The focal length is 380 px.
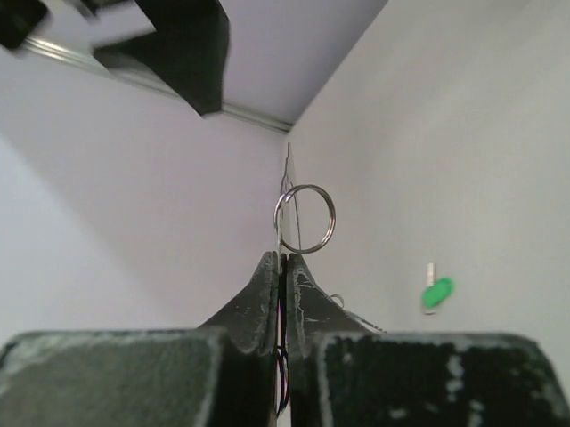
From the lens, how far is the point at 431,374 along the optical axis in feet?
0.103

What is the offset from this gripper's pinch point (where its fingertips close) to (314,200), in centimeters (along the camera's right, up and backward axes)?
(6.4, 4.6, -67.4)

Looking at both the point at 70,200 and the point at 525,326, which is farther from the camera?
the point at 70,200

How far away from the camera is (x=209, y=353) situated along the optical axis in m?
0.033

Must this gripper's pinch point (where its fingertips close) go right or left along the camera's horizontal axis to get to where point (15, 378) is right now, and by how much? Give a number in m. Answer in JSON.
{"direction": "left", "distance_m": 0.023}

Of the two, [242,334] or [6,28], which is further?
[6,28]

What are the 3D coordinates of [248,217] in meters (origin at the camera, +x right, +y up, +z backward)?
(-0.090, -0.010, -0.938)

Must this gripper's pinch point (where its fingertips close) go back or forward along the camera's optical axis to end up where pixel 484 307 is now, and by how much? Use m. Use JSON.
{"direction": "forward", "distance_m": 0.254}

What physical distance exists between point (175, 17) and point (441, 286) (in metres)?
0.394

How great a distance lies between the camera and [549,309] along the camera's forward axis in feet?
1.127

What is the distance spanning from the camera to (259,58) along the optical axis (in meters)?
0.908

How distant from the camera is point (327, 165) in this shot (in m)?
0.802

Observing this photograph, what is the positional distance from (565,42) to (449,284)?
0.282m

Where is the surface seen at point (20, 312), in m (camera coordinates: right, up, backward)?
(-0.447, -0.168, -0.646)

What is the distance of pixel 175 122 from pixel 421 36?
60.7 cm

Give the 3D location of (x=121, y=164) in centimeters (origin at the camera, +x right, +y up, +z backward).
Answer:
(-35.9, 10.9, -84.4)

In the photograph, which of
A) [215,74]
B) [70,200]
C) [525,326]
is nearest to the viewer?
[215,74]

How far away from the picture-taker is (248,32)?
2.789ft

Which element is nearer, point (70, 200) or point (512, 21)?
point (512, 21)

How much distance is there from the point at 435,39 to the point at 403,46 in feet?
0.263

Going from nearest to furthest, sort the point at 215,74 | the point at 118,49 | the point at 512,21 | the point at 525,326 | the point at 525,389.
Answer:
the point at 525,389 < the point at 215,74 < the point at 118,49 < the point at 525,326 < the point at 512,21

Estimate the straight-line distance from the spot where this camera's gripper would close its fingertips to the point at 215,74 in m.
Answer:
0.143

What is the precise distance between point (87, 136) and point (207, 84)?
718 mm

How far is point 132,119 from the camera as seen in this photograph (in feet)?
2.965

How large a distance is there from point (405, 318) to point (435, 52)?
39.0cm

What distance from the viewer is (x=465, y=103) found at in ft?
1.608

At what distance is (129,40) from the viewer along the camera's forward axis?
0.871 feet
